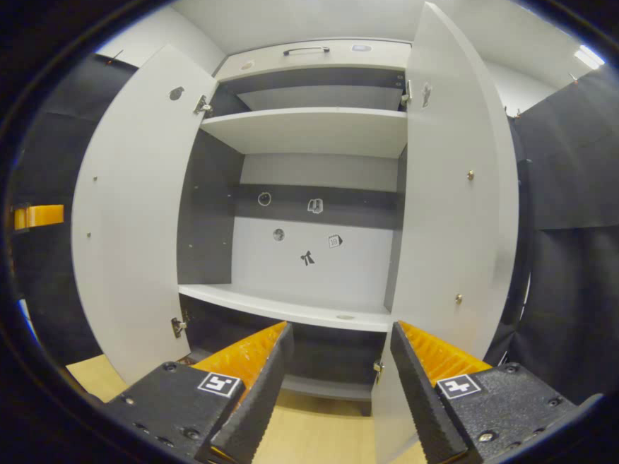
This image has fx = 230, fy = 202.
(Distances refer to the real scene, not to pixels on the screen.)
A straight line from point (241, 195) to point (265, 262) would be 9.9 inches long.
Given point (265, 262) and point (487, 275), the farther one from the lens is point (265, 262).
The z-distance from the camera to point (516, 144) is 27.1 inches.
From the viewpoint of this photo, point (185, 178) is 17.6 inches away.
